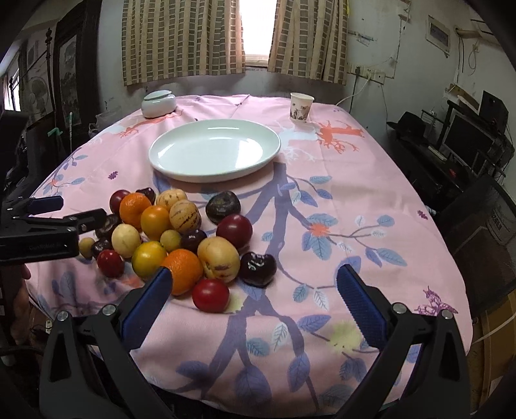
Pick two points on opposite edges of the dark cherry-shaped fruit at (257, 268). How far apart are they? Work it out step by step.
Real size: about 3.1 cm
Opposite edges: (255, 286), (260, 254)
Apparent size = sqrt((260 - 255)^2 + (286 - 254)^2) = 32 px
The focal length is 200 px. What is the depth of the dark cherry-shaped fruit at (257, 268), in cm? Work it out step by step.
Depth = focal length * real size / apparent size = 200 * 3.1 / 32 = 19.4 cm
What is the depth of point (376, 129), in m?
1.136
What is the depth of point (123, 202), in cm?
21.5
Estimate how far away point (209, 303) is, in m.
0.150
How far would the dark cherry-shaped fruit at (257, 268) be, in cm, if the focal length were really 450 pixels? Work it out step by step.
Depth = focal length * real size / apparent size = 450 * 3.1 / 32 = 43.6 cm
